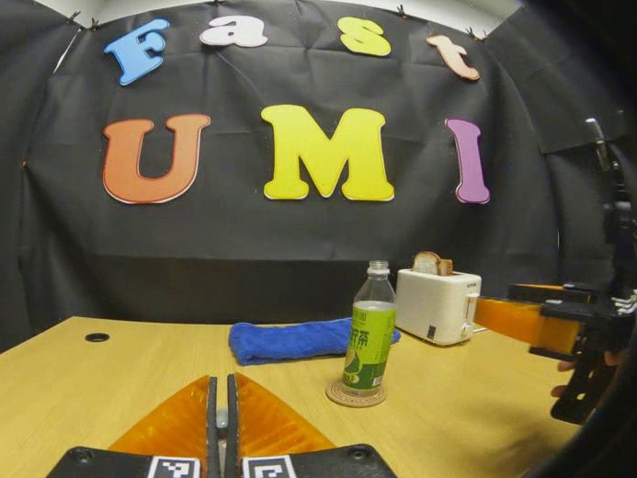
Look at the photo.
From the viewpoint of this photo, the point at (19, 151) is 492 mm away.
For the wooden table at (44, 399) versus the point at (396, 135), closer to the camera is the wooden table at (44, 399).
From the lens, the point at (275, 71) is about 756 mm away.
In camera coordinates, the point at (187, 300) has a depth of 651 mm.
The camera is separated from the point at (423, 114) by 789 mm.
